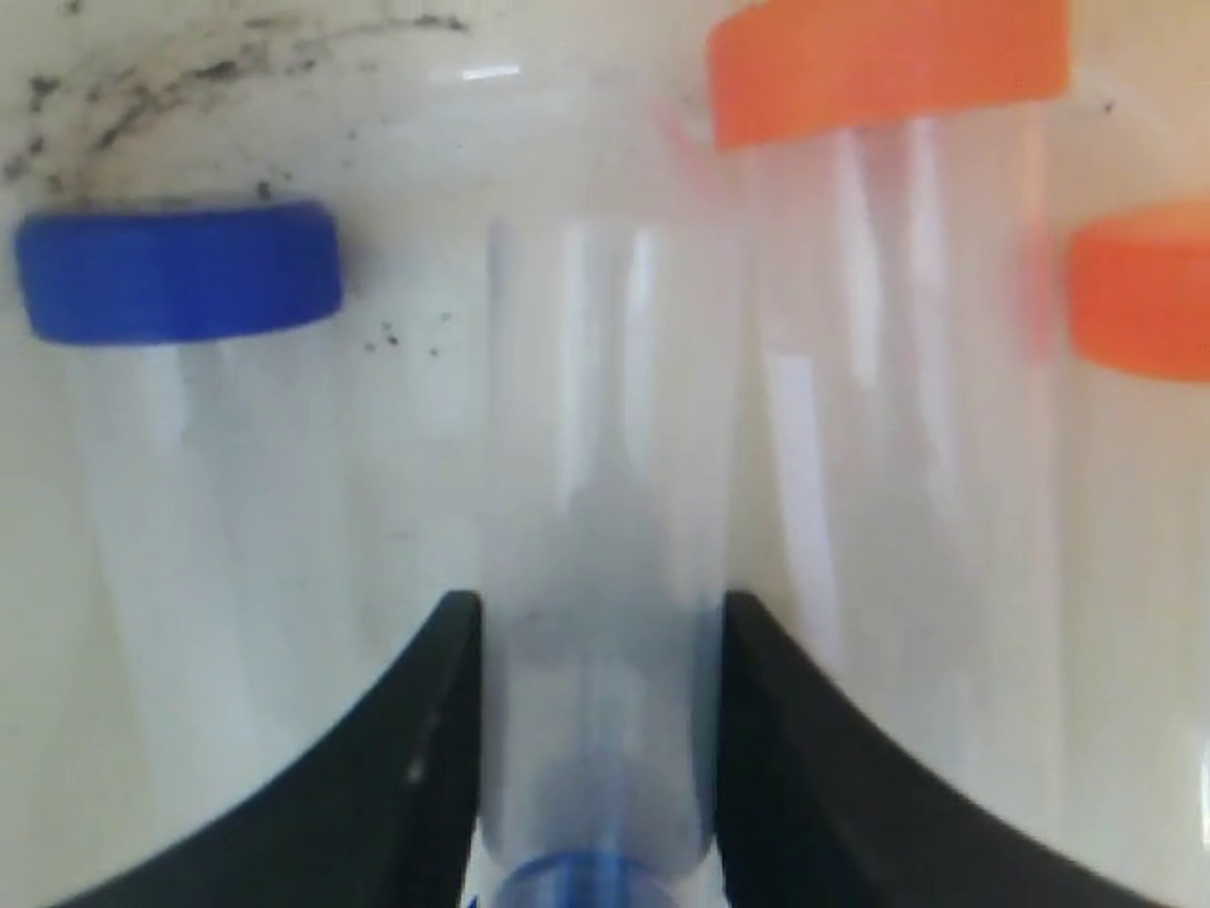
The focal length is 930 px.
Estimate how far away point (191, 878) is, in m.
0.064
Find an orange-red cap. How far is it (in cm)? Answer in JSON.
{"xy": [1140, 263], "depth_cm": 10.3}
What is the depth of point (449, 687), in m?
0.097
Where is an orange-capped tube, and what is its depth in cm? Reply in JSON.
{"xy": [900, 610], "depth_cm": 13.3}
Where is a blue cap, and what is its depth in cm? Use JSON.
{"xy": [120, 279], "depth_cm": 10.0}
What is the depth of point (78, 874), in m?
0.139
